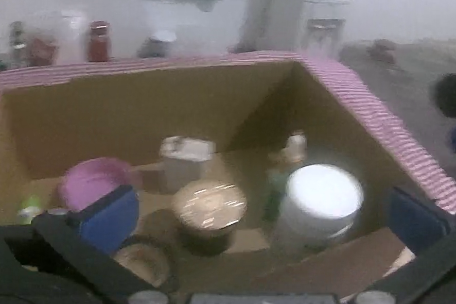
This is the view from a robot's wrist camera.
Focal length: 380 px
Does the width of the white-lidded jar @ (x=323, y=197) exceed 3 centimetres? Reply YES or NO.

YES

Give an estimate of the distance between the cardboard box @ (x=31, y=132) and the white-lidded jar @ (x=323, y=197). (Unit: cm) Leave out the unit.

26.1

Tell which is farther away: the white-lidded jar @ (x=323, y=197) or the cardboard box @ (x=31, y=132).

cardboard box

